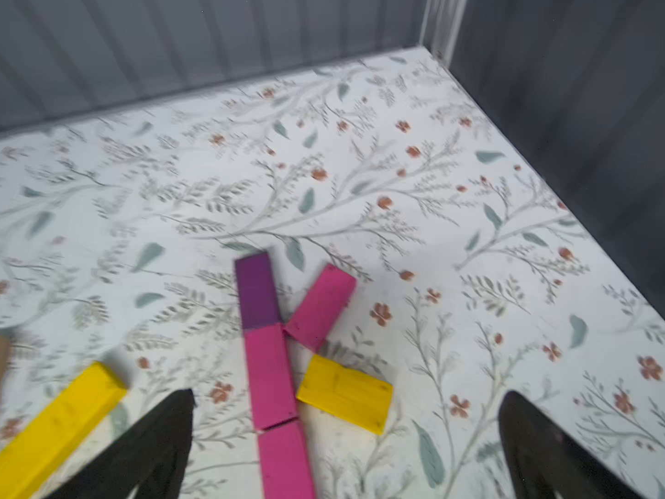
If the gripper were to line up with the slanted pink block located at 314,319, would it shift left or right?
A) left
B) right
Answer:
A)
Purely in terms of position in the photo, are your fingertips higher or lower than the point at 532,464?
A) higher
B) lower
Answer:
A)
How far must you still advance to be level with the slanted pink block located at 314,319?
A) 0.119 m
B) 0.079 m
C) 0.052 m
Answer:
A)
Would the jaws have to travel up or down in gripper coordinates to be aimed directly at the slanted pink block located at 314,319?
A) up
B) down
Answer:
B)
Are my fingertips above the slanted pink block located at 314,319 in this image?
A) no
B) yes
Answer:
A)
